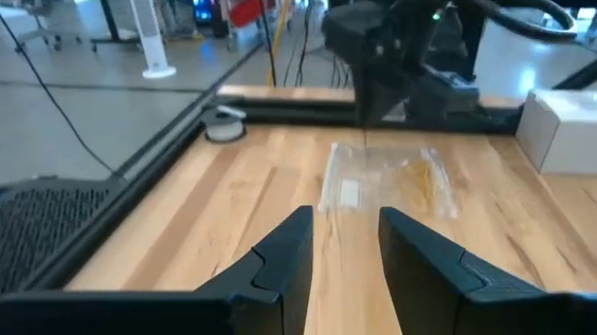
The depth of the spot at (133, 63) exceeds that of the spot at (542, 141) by 3193 mm.
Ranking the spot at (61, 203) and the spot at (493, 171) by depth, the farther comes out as the spot at (61, 203).
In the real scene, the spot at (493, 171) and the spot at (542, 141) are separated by 74 mm, point to point.
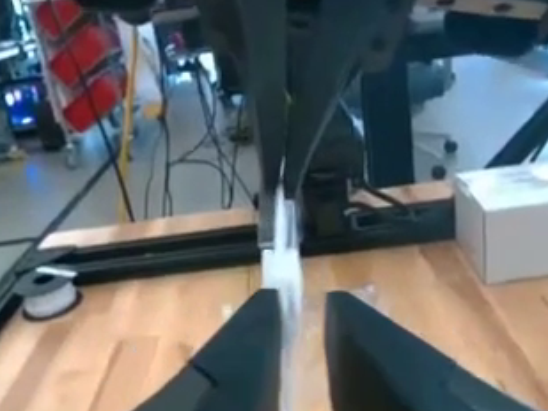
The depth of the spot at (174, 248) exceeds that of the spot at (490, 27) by 475 mm.
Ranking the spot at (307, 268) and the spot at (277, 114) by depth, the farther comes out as the spot at (307, 268).
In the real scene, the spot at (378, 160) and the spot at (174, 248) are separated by 465 mm, point to point.
